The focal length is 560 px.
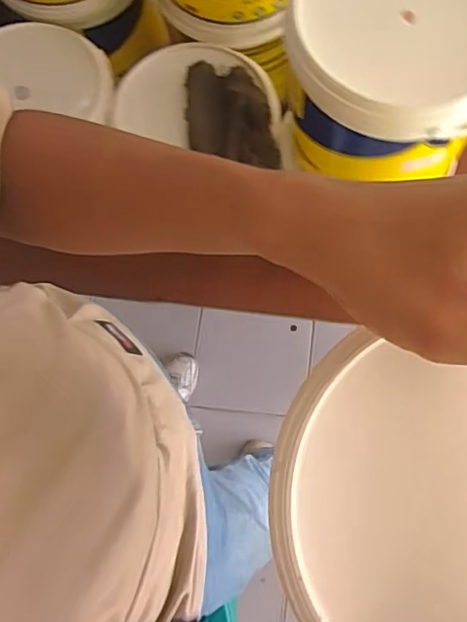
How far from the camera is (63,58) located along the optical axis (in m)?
0.664

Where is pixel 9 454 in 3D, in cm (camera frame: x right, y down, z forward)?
(-10.6, 6.8, 29.6)

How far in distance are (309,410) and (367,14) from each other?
32.6 centimetres

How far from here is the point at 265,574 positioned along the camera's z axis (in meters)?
1.327

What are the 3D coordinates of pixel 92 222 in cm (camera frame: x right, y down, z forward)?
(-7.1, -4.8, 30.4)

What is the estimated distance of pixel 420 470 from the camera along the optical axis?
256 millimetres

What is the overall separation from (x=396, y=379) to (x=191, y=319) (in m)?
1.212

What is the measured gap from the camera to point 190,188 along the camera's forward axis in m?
0.255

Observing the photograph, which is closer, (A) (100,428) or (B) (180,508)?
(A) (100,428)

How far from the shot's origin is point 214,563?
60.1cm

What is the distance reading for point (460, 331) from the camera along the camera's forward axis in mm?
176

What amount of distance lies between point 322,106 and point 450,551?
31.4cm

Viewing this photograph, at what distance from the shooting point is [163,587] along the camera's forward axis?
1.711 ft

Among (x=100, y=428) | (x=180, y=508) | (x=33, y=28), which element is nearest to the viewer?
(x=100, y=428)

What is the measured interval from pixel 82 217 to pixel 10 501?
0.143 meters

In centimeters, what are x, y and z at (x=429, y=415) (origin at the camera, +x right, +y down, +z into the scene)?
(9.3, 4.8, 25.4)

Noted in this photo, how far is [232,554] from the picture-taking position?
2.092 feet

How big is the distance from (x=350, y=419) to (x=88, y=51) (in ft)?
1.896

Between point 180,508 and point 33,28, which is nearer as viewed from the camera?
point 180,508

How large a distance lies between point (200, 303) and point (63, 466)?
1.403ft

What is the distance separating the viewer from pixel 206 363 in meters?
1.447

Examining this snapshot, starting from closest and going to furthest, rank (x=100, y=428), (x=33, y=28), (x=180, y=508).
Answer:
(x=100, y=428) < (x=180, y=508) < (x=33, y=28)

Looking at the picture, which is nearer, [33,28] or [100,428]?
[100,428]
